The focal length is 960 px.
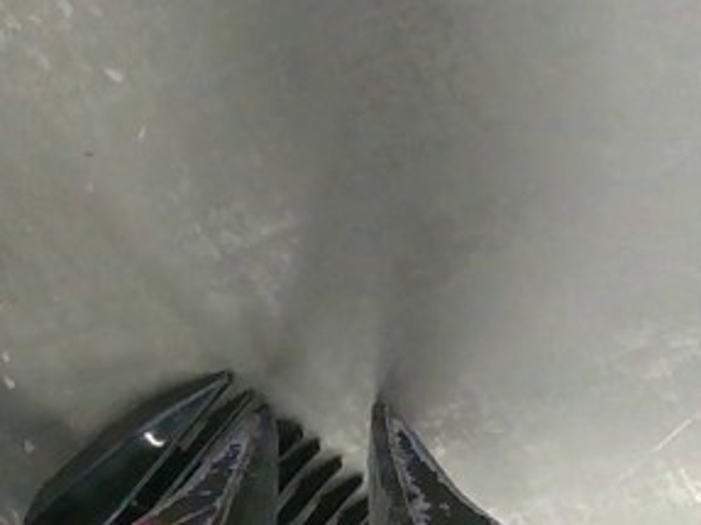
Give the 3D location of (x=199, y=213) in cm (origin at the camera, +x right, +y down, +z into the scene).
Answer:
(-2.1, -0.7, 13.2)

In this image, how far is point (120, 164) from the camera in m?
0.13

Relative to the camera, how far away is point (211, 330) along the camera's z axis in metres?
0.14

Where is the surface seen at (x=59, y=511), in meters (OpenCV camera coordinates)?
(-0.050, 0.043, 0.162)

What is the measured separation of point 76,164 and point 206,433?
0.05m

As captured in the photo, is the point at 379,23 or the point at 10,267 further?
the point at 10,267

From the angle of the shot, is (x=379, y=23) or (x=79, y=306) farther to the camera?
(x=79, y=306)

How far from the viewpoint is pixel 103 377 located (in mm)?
153

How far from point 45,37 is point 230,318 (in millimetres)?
47

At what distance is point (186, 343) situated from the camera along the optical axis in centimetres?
14.6

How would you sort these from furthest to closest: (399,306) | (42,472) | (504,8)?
1. (42,472)
2. (399,306)
3. (504,8)

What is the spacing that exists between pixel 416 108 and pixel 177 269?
44 mm

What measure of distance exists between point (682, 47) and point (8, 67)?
0.08 meters

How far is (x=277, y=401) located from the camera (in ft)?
0.49

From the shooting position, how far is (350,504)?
0.16 meters

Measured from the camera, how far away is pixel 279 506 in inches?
6.03

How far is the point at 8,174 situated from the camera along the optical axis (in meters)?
0.13

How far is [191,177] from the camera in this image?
0.424 ft

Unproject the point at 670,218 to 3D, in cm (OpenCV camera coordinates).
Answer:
(4.0, -0.5, 12.0)

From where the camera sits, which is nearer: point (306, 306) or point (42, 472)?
point (306, 306)

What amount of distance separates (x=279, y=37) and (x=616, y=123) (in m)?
0.04

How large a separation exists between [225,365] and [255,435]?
20 mm

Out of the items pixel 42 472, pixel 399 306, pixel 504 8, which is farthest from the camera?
pixel 42 472
